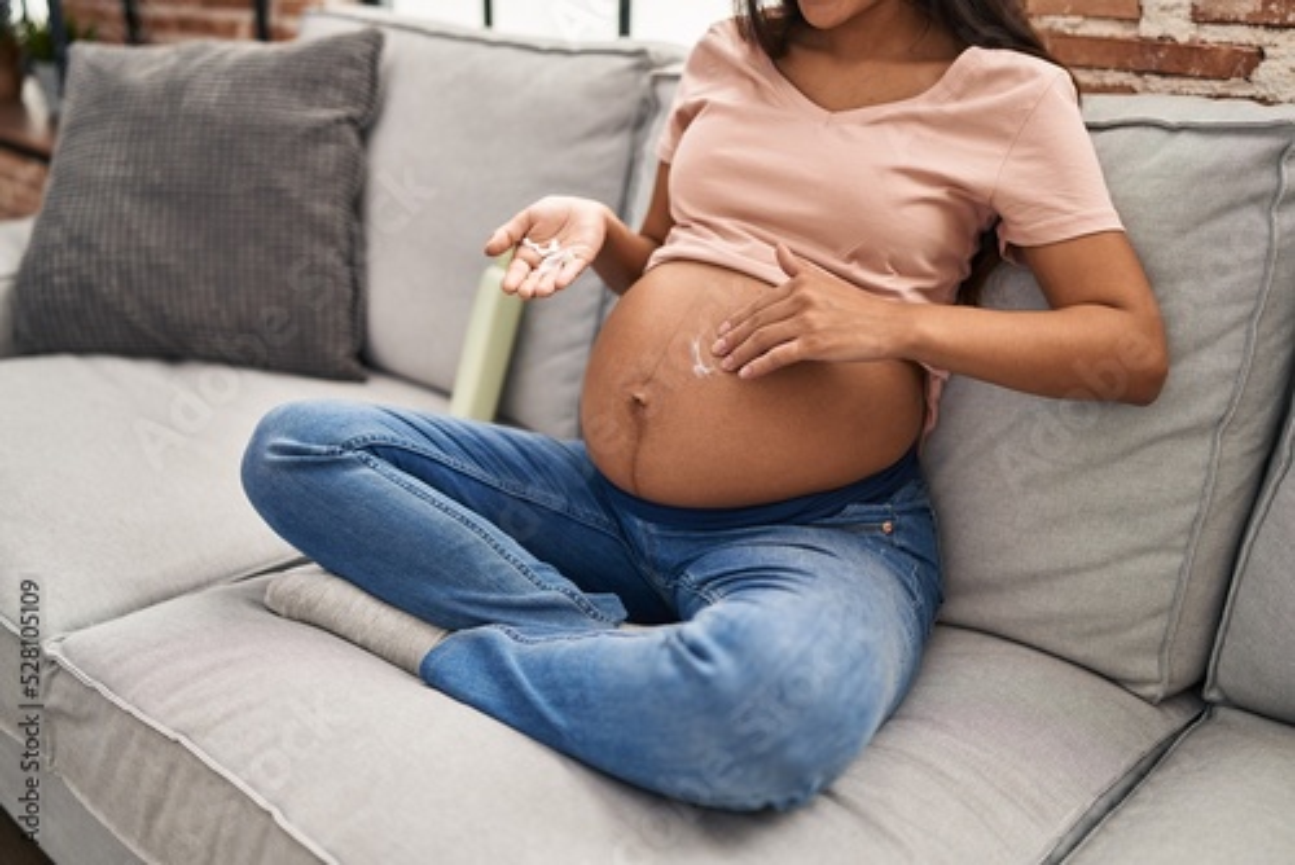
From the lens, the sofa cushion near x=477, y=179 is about 223 cm away.
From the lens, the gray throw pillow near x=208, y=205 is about 228 cm away.
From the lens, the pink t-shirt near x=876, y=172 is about 173 cm away.
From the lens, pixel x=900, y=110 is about 174 cm away.
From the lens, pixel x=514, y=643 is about 160 cm away.
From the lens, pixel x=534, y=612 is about 165 cm away.
